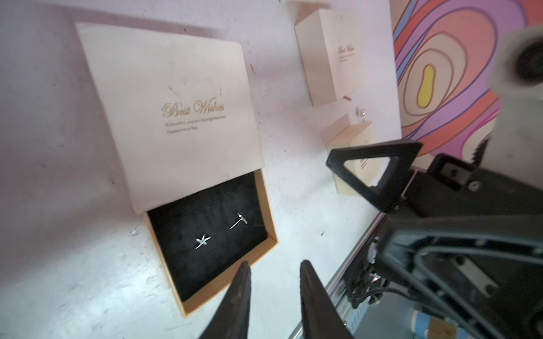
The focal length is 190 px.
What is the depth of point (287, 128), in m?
0.223
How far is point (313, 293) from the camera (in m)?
0.072
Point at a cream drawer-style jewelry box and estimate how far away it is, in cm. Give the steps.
Position in the image: (172, 84)
Edge pixels: (123, 172), (257, 130)
Size in the image = √((257 − 123)² + (172 − 130)²) = 140 px
True size ≈ 9.0 cm
Distance = focal length × true size ÷ size in the image = 190 × 9.0 ÷ 140 = 12.2 cm
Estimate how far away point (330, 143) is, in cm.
27.1
